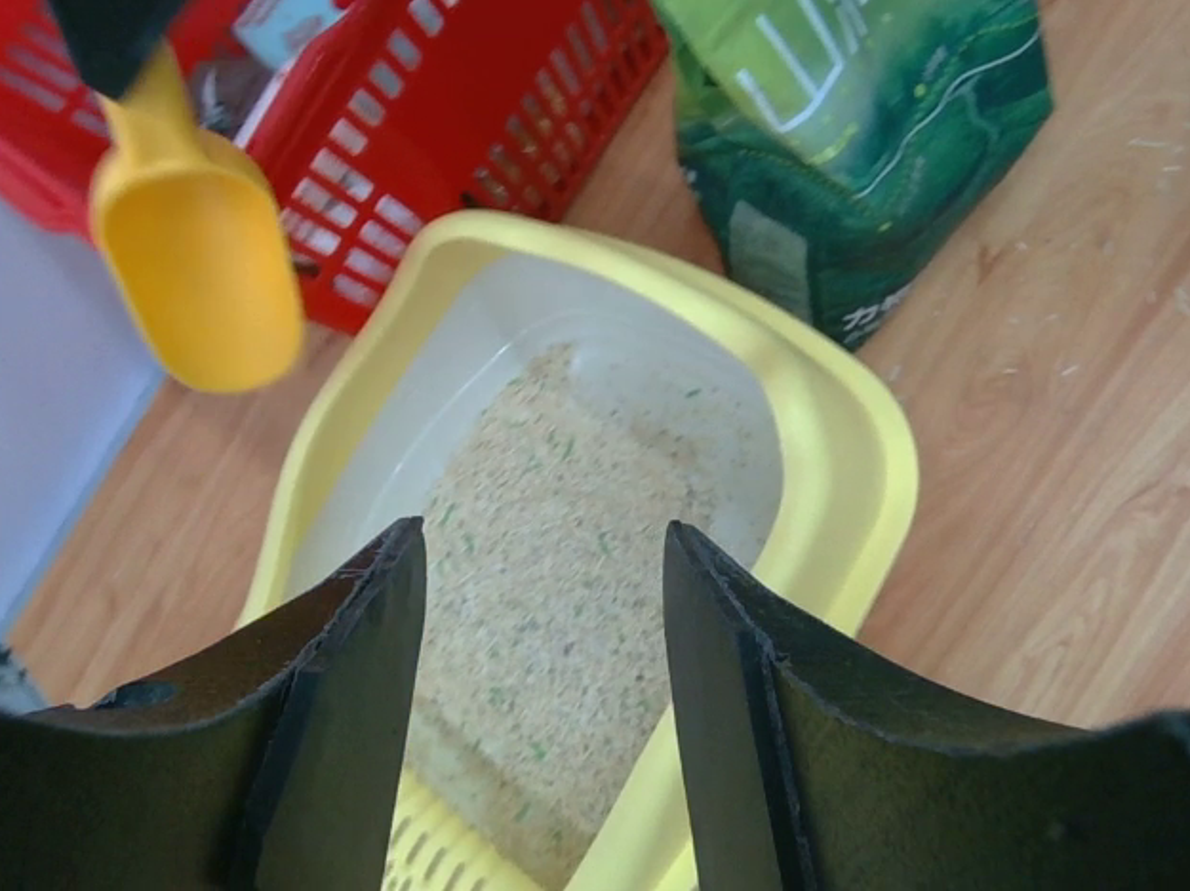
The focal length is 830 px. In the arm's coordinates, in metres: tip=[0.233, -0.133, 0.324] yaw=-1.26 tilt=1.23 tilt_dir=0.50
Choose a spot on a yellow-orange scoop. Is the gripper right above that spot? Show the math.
Yellow-orange scoop: pixel (183, 206)
Where the gripper would land: (818, 638)
Gap right in the image ≈ -0.146 m
Gap up in the image ≈ 0.124 m
Image right, in the arm's axes = (cos(yaw), sin(yaw)) = (cos(-1.26), sin(-1.26)) = (0.306, -0.952)
Image up, in the arm's axes = (-sin(yaw), cos(yaw)) = (0.952, 0.306)
Move = gap right · image right + gap up · image up = -0.146 · (0.306, -0.952) + 0.124 · (0.952, 0.306) = (0.073, 0.177) m
New position = tip + move = (0.233, -0.133) + (0.073, 0.177) = (0.306, 0.044) m
Length of the move = √(0.073² + 0.177²) = 0.191 m
Lined up (within 0.02 m)? 0.191 ≥ 0.02, so no
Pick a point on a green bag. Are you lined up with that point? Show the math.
Green bag: pixel (863, 90)
Where the gripper would land: (818, 638)
Gap right in the image ≈ 0.057 m
Gap up in the image ≈ 0.196 m
Image right, in the arm's axes = (cos(yaw), sin(yaw)) = (cos(-1.26), sin(-1.26)) = (0.306, -0.952)
Image up, in the arm's axes = (-sin(yaw), cos(yaw)) = (0.952, 0.306)
Move = gap right · image right + gap up · image up = 0.057 · (0.306, -0.952) + 0.196 · (0.952, 0.306) = (0.204, 0.006) m
New position = tip + move = (0.233, -0.133) + (0.204, 0.006) = (0.437, -0.127) m
Length of the move = √(0.204² + 0.006²) = 0.204 m
Lined up (within 0.02 m)? 0.204 ≥ 0.02, so no
